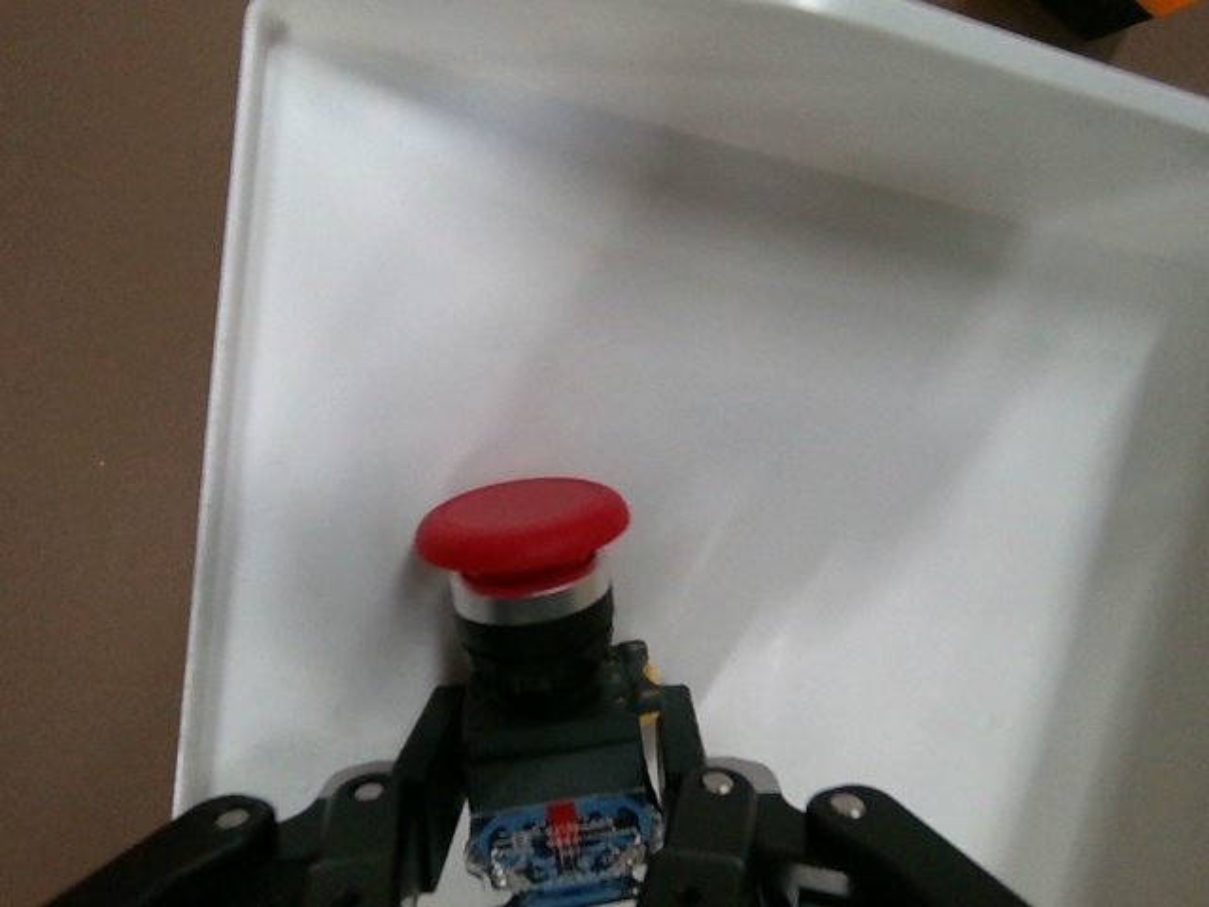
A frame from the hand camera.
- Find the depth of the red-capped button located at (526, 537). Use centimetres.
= 12.5
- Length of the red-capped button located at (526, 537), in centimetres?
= 3.6
